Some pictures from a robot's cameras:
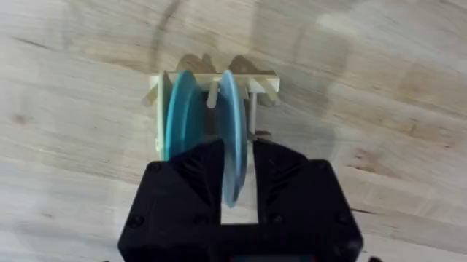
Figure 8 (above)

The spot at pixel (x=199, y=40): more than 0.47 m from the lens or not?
No.
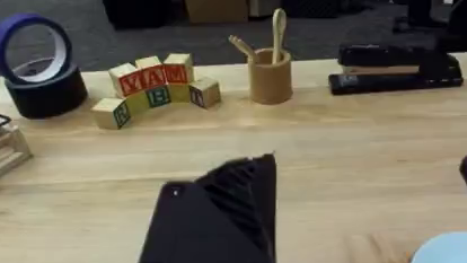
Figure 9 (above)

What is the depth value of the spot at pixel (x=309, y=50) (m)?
~2.709 m.
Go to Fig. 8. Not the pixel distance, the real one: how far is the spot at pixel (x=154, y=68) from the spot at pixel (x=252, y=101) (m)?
~0.103 m.
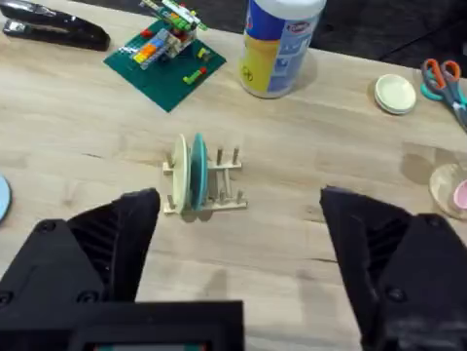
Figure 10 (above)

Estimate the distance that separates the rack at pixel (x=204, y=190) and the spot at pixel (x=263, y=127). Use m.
~0.211 m.
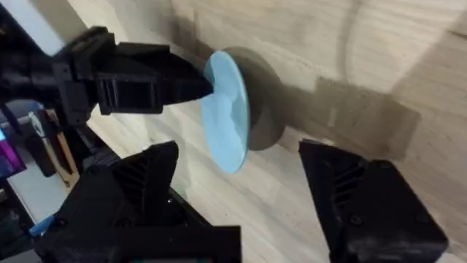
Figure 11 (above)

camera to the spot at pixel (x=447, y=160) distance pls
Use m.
~0.168 m.
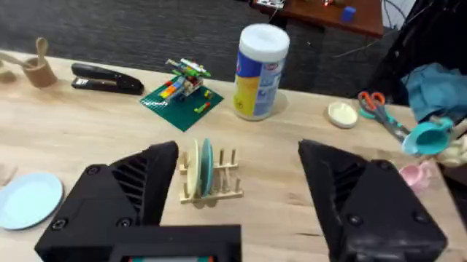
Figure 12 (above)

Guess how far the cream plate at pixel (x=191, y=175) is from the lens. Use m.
~0.516 m.
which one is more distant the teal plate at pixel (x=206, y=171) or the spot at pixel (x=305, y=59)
The spot at pixel (x=305, y=59).
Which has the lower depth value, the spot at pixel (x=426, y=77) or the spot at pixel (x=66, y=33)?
The spot at pixel (x=426, y=77).
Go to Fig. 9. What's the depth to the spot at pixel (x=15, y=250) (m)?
~0.403 m.
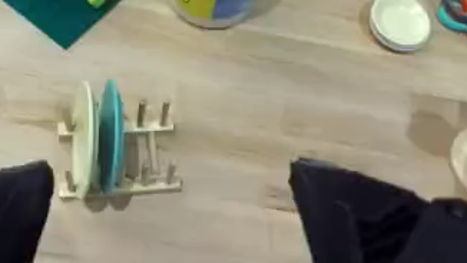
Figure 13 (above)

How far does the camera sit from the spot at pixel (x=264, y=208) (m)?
~0.577 m.
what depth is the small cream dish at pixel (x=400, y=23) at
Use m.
~0.704 m.
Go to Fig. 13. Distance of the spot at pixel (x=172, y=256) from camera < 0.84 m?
Yes.
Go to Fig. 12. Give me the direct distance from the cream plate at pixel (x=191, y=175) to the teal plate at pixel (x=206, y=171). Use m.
~0.046 m.
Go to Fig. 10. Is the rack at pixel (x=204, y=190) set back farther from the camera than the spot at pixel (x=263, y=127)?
No.
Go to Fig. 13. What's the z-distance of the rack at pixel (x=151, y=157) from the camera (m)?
~0.567 m.
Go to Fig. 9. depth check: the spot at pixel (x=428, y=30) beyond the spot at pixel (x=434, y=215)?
Yes.
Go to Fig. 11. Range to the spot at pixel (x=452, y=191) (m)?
~0.174 m.
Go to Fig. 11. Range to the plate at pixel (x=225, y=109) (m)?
~0.257 m.
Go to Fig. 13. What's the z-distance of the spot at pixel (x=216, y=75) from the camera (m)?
~0.633 m.
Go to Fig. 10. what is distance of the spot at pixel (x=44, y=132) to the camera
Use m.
~0.585 m.
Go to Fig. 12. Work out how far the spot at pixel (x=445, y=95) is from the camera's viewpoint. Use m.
~1.814 m.
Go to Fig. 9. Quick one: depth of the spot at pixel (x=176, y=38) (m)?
~3.091 m.
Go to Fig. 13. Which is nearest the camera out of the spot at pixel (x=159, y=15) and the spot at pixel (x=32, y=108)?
The spot at pixel (x=32, y=108).
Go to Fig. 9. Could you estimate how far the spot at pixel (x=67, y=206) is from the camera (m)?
~0.443 m.
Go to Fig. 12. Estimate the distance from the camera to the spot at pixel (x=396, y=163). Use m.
~0.646 m.
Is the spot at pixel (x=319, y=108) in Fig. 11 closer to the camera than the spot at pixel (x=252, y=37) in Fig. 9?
Yes.
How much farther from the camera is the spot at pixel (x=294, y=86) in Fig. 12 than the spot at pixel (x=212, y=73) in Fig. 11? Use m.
1.926 m.
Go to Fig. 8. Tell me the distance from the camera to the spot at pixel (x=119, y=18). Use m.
~0.246 m.
